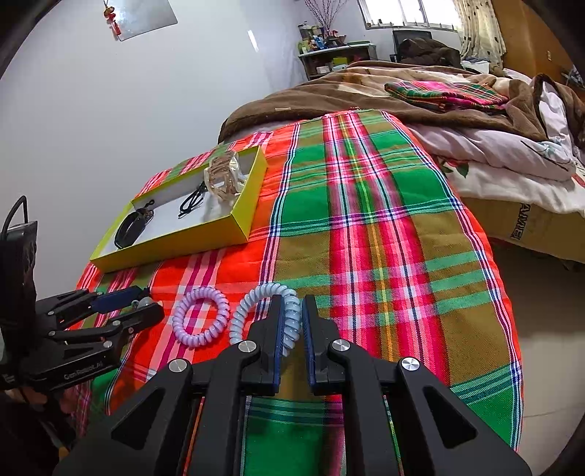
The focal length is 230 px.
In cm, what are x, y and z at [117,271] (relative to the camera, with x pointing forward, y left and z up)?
(25.0, 25.0, -3.7)

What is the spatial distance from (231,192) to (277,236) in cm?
7.6

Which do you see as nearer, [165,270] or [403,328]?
[403,328]

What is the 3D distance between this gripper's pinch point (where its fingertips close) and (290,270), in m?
0.040

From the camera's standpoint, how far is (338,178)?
0.220 meters

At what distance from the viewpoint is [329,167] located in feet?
0.793

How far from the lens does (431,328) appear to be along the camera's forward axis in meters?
0.102

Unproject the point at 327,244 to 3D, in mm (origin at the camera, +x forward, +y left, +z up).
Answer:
(169, -27, 1)

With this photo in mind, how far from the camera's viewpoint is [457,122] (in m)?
0.320

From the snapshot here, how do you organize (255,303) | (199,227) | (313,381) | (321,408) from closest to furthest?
(313,381) < (321,408) < (255,303) < (199,227)

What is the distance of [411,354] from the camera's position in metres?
0.098

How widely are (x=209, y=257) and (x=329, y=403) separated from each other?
0.160 meters

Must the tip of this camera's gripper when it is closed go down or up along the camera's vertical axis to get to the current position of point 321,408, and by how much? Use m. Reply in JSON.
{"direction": "down", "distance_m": 0.047}

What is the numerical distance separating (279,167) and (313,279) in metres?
0.178

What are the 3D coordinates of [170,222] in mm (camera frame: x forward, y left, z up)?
(274, 164, 32)

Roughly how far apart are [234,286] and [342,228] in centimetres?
9.6

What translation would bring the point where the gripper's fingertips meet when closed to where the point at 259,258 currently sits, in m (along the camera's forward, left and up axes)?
(0.050, 0.027, 0.026)

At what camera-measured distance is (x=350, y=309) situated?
0.130m

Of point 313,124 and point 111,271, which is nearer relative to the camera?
point 111,271

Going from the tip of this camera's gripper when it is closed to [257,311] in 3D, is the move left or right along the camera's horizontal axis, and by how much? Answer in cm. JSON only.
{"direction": "left", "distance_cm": 2.4}

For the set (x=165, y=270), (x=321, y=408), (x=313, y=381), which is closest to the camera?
(x=313, y=381)

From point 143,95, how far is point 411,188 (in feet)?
3.862

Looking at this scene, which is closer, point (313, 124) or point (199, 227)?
point (199, 227)

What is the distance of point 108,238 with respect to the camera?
284 mm

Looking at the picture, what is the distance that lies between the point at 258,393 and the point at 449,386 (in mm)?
95

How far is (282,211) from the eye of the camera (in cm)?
20.8

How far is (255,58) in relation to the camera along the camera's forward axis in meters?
1.222
